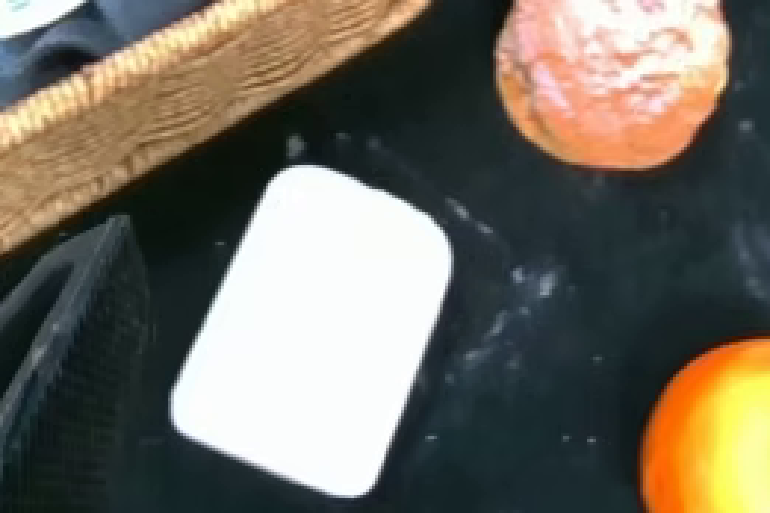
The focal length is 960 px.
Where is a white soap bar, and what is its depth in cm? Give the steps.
Position in the image: (296, 378)
Endpoints: (263, 466), (373, 189)
Apparent size = sqrt((373 - 263)**2 + (466 - 189)**2) = 298 px
Physical size ~ 8.4 cm
Distance from the camera = focal length * physical size / apparent size = 960 * 8.4 / 298 = 27.1 cm
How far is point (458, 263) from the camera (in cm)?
30.2
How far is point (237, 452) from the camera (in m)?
0.253
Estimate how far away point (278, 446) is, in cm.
25.4
